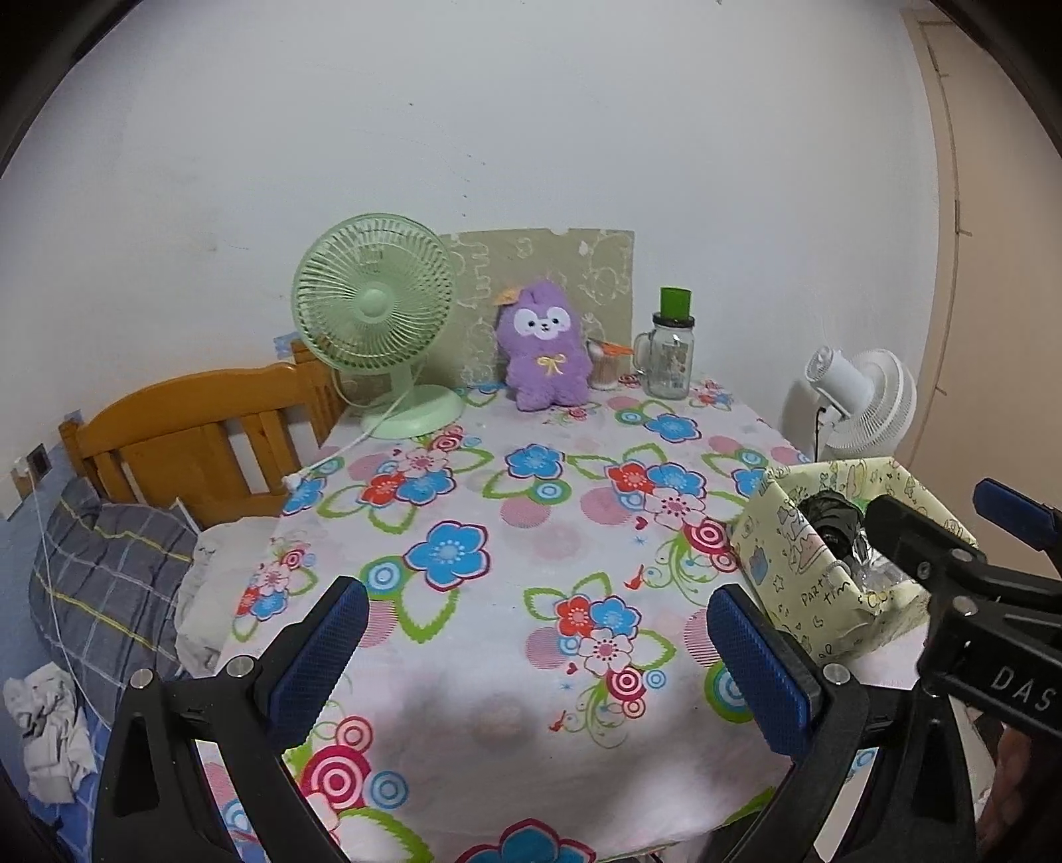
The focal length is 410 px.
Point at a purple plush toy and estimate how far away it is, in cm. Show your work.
Position in the image: (539, 336)
Edges: (507, 354), (581, 338)
Apparent size = √((581 - 507)² + (354 - 338)²) = 76 px
True size ≈ 12.2 cm
Distance = focal length · true size / apparent size = 410 · 12.2 / 76 = 65.8 cm
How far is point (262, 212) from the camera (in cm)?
50.5
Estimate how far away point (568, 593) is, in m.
0.336
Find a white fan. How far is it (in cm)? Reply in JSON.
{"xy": [868, 393], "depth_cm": 66.2}
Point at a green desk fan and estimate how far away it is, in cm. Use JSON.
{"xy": [374, 283], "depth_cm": 42.8}
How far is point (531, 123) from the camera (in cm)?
51.7
